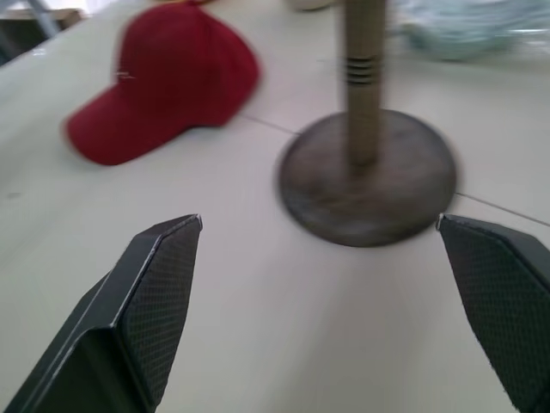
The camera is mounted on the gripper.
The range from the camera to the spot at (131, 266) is 68 millimetres.
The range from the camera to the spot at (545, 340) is 61 millimetres.
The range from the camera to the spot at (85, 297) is 62 millimetres.
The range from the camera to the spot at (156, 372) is 68 millimetres.
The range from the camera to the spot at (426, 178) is 261 millimetres.
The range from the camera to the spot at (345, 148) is 297 millimetres.
